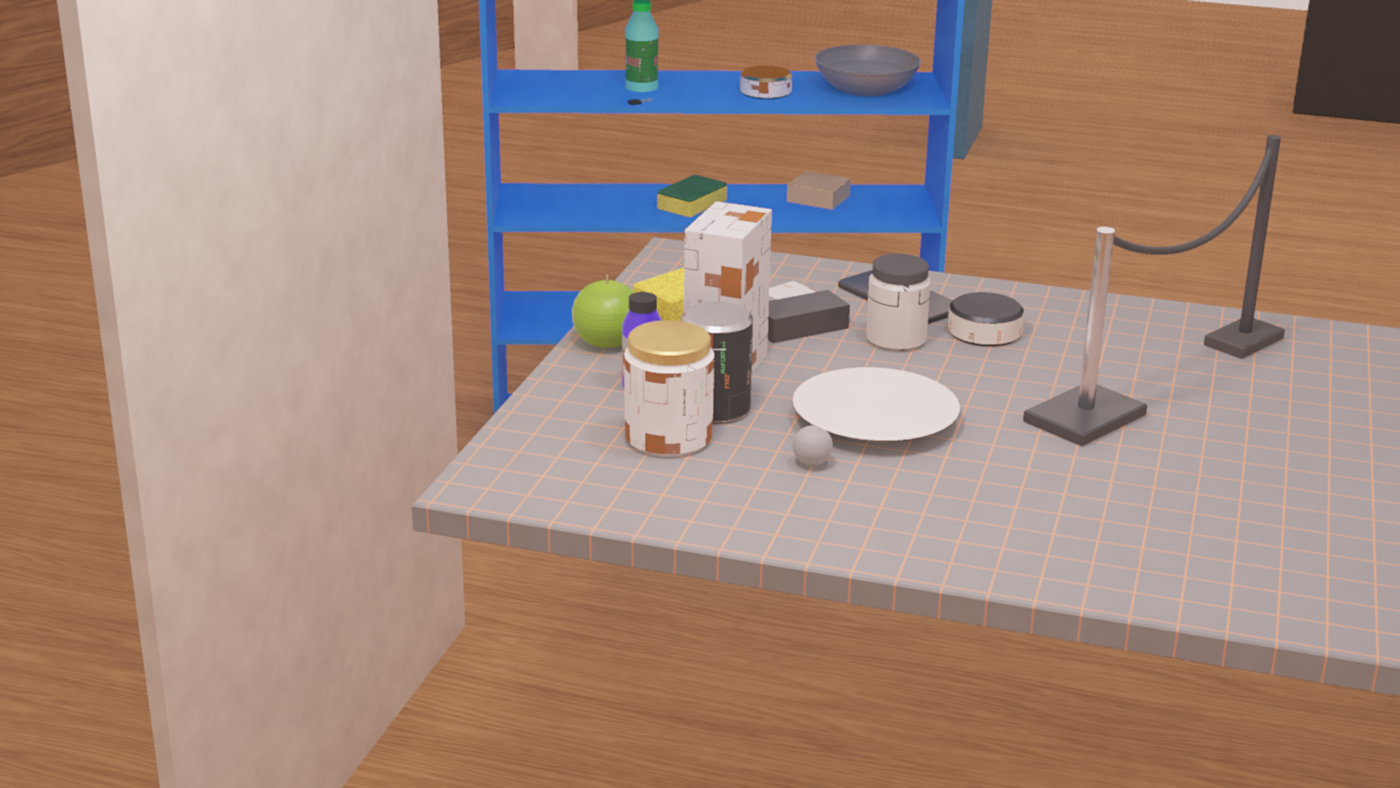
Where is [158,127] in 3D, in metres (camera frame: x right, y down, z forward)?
(-0.522, -0.257, 1.870)

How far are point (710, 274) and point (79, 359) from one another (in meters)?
2.02

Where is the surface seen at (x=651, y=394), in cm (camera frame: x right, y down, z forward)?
(-4.8, 0.0, 191.1)

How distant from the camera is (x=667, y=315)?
2.22 meters

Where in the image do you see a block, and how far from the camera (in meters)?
[806,316], 2.204 meters

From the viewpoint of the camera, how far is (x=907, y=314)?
2.16 m

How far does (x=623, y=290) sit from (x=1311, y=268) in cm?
248.2

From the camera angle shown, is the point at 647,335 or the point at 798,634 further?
the point at 798,634

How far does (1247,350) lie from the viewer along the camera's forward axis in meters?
2.18

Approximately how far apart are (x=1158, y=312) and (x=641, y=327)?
69.6 cm

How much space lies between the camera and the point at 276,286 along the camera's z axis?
2.15 meters

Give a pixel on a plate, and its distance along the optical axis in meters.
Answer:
(876, 404), 2.050 meters

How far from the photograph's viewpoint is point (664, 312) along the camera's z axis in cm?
222.1

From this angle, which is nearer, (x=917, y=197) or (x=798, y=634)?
(x=798, y=634)

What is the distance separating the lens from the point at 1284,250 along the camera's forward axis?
4286 millimetres

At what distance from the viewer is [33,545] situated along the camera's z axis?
305.2cm

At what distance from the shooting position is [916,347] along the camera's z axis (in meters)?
2.19

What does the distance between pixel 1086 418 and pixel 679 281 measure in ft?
1.70

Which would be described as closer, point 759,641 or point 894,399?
point 894,399
